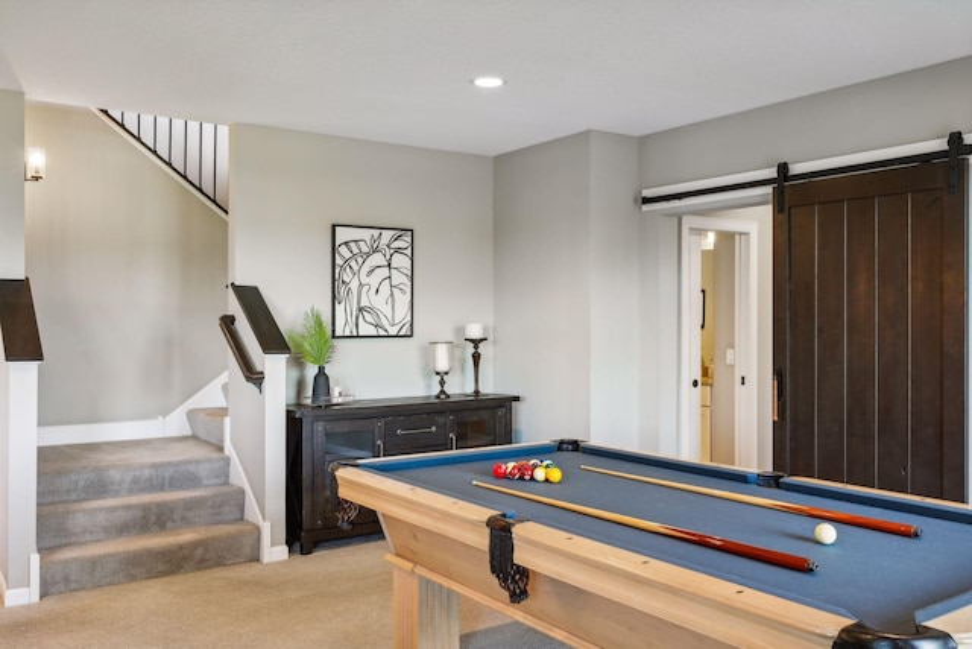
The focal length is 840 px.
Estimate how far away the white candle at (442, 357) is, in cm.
551.6
